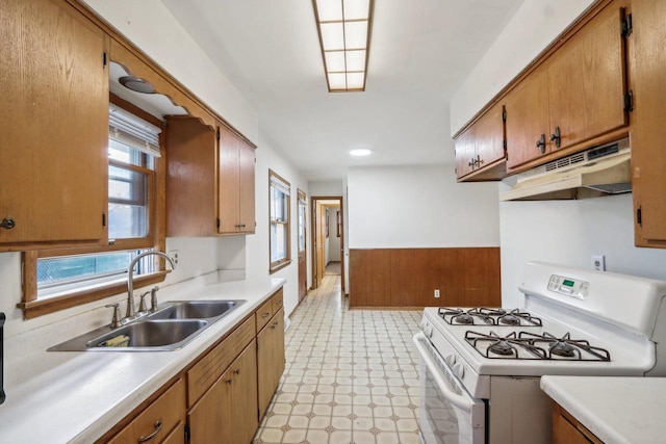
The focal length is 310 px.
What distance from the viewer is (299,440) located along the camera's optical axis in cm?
201

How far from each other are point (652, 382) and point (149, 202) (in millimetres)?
2471

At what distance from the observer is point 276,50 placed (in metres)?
1.89

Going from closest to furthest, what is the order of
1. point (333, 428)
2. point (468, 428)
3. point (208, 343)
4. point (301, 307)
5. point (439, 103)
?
point (468, 428) → point (208, 343) → point (333, 428) → point (439, 103) → point (301, 307)

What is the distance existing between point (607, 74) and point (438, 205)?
4.22 m

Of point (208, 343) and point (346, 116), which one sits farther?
point (346, 116)

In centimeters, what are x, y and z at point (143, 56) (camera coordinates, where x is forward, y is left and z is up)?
(136, 83, 73)

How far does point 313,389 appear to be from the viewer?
2.62m

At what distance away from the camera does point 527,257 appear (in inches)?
81.0

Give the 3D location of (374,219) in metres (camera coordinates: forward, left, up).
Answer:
(5.27, -0.70, 0.04)

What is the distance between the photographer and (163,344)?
5.36 feet

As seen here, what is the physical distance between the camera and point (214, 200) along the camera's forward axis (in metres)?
2.08

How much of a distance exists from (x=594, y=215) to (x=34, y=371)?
244cm

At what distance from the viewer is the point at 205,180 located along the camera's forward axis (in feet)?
6.82

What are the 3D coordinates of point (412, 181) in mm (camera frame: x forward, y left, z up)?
(5234, -1347, 687)

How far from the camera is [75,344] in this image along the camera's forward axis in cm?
126

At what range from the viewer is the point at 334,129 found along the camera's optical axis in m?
3.34

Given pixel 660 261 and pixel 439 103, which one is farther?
pixel 439 103

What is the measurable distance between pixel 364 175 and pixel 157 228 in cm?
379

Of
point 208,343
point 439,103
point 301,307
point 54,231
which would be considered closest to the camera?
point 54,231

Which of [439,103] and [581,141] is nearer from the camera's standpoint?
[581,141]

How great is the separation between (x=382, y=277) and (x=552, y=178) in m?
4.04

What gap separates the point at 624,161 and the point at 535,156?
0.50 metres
